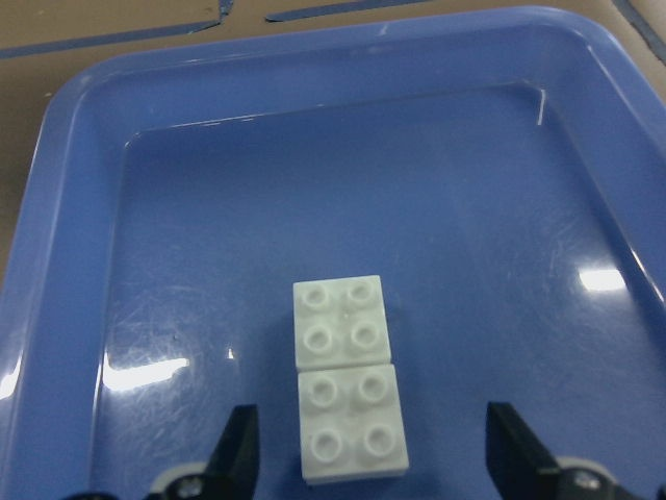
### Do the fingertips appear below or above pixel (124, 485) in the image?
above

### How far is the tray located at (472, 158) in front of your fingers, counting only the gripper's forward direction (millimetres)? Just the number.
82

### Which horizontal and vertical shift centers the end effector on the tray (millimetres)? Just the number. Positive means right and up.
[54, 93]

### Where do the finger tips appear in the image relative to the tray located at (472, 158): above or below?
below

